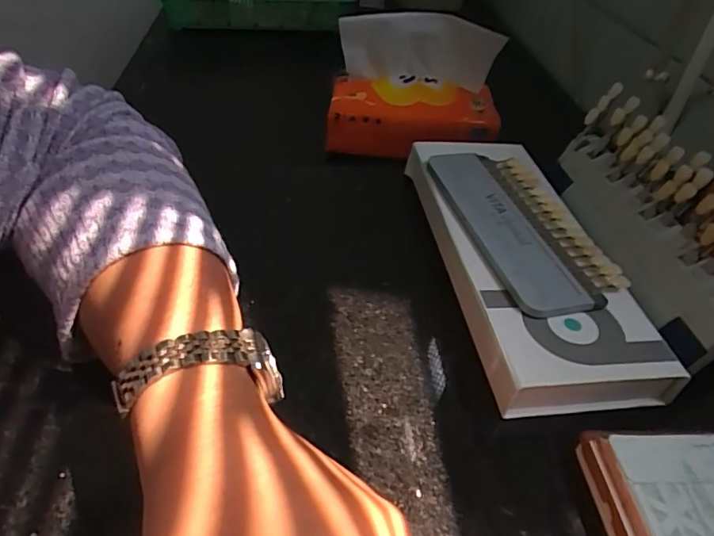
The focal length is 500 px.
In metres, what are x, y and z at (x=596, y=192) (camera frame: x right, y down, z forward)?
(0.157, -0.050, 0.330)

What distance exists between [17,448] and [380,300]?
7.34 inches

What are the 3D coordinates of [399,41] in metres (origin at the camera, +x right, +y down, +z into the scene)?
(0.043, -0.226, 0.502)

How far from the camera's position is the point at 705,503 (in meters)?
0.198

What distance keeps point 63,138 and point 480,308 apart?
225mm

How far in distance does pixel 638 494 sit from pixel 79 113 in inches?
12.09

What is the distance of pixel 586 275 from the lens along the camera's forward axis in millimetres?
280

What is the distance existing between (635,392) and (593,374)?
0.111 feet

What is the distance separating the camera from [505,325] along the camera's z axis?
253 millimetres

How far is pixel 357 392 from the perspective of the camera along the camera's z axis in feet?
0.813

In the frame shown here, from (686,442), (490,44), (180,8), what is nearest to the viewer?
(686,442)

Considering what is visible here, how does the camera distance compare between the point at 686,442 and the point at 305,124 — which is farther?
the point at 305,124

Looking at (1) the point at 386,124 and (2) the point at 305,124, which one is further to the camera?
(2) the point at 305,124

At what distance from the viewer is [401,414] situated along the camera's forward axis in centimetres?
24.0

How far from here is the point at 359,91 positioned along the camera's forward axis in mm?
507

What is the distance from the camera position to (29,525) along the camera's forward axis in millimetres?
192

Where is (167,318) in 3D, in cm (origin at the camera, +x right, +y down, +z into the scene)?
(-7.1, 1.9, 18.7)

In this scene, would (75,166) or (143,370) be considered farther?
(75,166)

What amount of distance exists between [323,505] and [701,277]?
22.9 centimetres

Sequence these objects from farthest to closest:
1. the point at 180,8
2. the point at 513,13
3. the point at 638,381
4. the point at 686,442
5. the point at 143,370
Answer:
the point at 513,13
the point at 180,8
the point at 638,381
the point at 686,442
the point at 143,370

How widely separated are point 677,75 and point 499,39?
20.0 centimetres

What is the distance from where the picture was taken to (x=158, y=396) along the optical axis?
0.560ft

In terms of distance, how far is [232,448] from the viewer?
15.7cm
